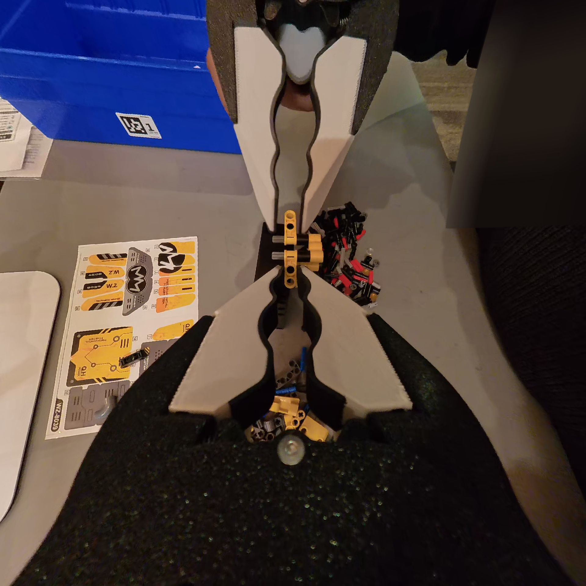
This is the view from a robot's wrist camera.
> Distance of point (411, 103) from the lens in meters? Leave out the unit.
0.393
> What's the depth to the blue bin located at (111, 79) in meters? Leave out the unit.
0.245
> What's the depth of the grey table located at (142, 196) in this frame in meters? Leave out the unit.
0.303
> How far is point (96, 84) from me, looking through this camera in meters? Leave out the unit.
0.251
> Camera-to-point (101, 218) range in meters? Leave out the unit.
0.288
